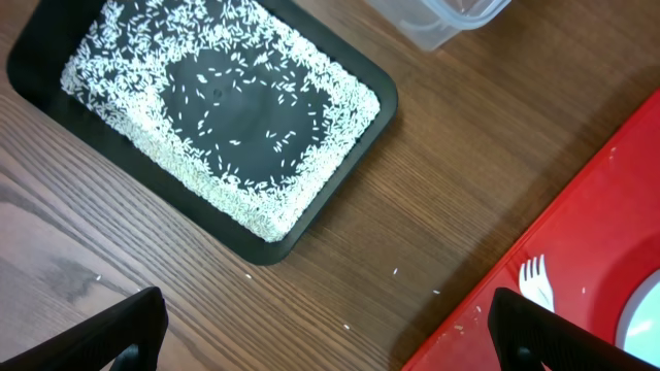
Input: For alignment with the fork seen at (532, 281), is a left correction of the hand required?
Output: No
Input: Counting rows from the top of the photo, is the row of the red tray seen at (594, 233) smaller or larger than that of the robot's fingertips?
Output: Smaller
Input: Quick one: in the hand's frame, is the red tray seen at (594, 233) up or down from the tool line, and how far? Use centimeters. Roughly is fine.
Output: 10 centimeters down
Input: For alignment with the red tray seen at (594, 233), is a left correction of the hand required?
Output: No
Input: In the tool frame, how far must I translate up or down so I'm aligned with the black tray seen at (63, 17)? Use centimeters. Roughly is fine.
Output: 8 centimeters up
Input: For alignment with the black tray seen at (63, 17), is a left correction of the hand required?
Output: Yes
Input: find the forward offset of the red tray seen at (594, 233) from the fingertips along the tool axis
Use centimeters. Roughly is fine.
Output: 18 centimeters
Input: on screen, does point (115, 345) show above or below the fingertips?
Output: Below
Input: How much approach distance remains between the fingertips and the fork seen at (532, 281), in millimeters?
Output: 167 millimeters
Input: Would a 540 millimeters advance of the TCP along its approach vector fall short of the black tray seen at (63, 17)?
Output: No
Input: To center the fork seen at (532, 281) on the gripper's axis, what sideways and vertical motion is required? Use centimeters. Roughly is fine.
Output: 19 centimeters right, then 14 centimeters down
